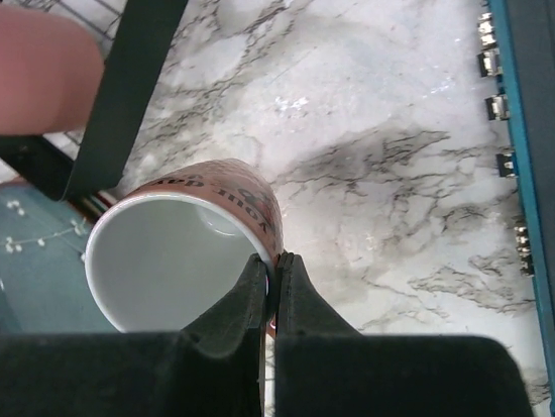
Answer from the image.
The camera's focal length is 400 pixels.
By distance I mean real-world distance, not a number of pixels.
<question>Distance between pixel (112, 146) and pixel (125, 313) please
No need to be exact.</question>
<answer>Around 17 cm.</answer>
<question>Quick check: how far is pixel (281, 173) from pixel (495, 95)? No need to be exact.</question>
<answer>Around 14 cm.</answer>
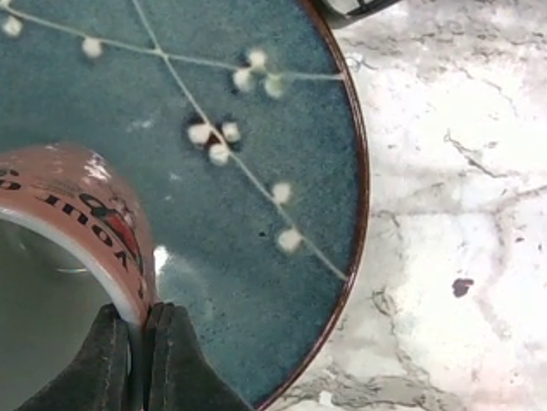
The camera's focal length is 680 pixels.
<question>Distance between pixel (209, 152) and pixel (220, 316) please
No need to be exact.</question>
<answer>Around 6 cm.</answer>
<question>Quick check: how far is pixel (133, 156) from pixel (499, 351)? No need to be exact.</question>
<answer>Around 18 cm.</answer>
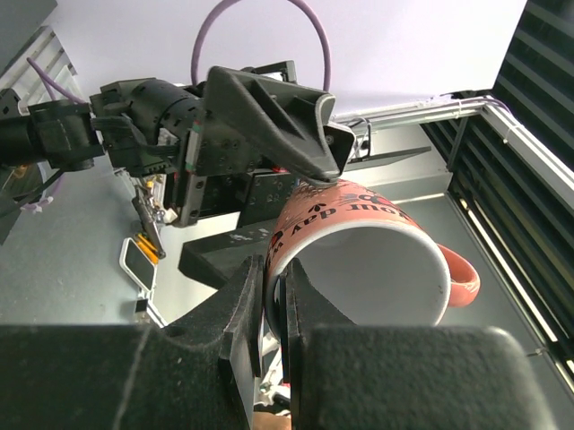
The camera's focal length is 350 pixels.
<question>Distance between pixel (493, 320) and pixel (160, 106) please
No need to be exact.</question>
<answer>Around 296 cm.</answer>
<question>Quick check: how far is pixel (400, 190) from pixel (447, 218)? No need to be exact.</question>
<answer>Around 49 cm.</answer>
